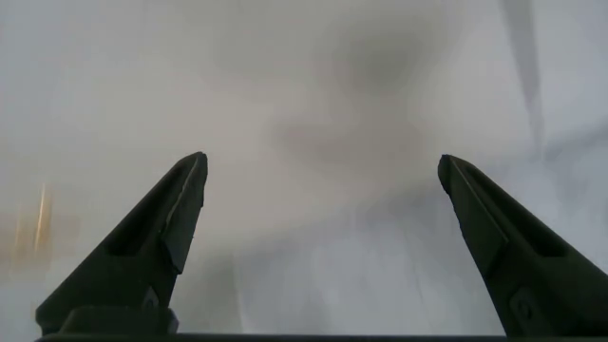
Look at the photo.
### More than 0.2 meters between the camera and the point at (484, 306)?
yes

